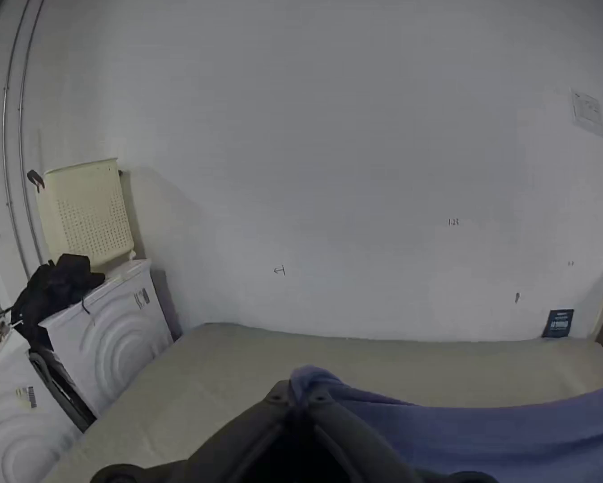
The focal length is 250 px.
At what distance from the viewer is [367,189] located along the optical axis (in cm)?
81.9

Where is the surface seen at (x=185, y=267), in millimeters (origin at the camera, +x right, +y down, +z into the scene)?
(-541, 110, 1104)

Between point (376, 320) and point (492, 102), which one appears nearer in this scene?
point (492, 102)

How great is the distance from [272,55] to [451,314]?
1.155m

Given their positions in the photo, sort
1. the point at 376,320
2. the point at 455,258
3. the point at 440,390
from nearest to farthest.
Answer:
1. the point at 440,390
2. the point at 455,258
3. the point at 376,320

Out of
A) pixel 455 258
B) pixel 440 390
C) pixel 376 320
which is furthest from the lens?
pixel 376 320

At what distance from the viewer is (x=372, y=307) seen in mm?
923

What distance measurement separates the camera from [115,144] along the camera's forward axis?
1018 millimetres

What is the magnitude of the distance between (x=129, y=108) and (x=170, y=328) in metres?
1.187

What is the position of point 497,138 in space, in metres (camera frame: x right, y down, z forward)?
(0.650, -0.371, 0.653)

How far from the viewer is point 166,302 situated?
1.212 metres

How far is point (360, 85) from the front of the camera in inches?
28.53

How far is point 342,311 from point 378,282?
7.29 inches

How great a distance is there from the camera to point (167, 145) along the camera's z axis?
95.3 cm

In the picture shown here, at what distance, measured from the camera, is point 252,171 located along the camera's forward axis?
89.9 centimetres

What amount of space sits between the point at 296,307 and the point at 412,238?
1.727 feet

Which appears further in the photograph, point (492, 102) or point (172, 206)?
point (172, 206)

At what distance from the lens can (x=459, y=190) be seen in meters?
0.738

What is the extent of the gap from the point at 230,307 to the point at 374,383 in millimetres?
704

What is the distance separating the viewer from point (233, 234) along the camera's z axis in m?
0.991

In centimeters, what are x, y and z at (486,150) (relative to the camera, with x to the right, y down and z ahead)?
(61.0, -32.5, 67.6)

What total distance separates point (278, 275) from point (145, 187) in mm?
758
